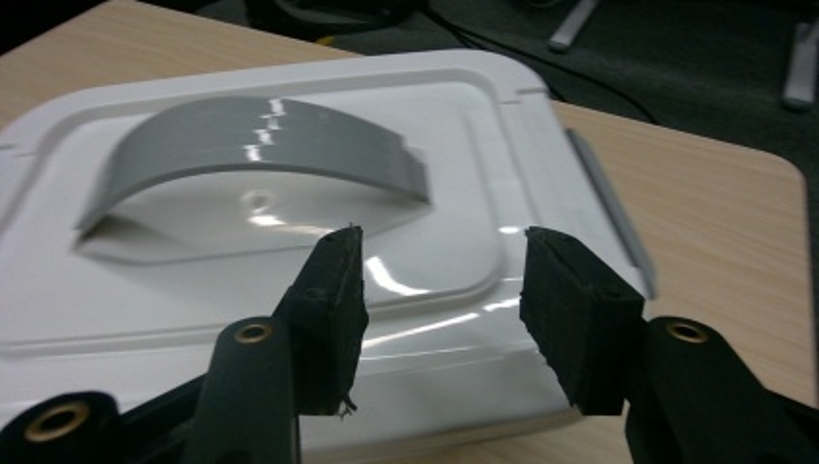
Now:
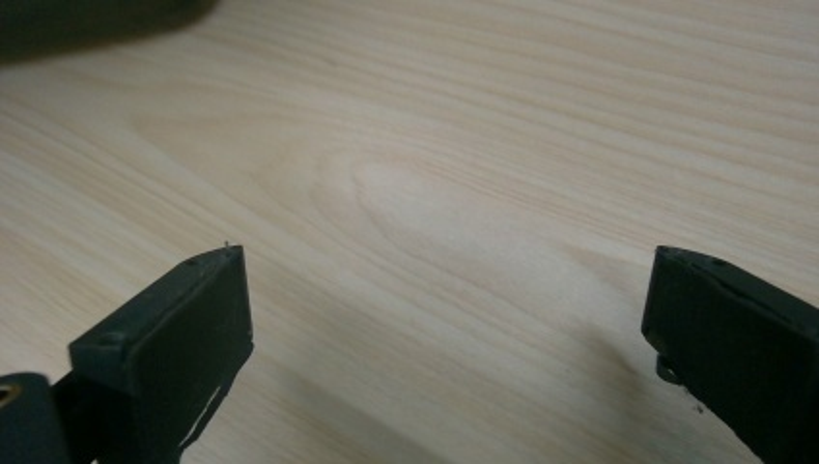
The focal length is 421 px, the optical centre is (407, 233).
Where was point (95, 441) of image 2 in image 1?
on the gripper
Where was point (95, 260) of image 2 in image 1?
out of view
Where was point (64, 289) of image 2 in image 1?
out of view
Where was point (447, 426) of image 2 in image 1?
out of view
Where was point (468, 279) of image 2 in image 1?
out of view
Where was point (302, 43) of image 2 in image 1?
hidden
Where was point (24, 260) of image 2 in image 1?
out of view
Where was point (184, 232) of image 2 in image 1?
out of view
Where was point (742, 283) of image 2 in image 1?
on the gripper
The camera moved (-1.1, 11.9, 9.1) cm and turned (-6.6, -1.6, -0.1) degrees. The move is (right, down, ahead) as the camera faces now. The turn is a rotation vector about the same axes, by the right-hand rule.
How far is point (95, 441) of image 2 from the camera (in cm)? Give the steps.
Match in image 1: it moves with the camera, so can't triangulate
Depth by eye ≈ 5.4 cm
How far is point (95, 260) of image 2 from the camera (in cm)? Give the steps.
Match in image 1: out of view, so can't triangulate
Depth by eye ≈ 12.6 cm
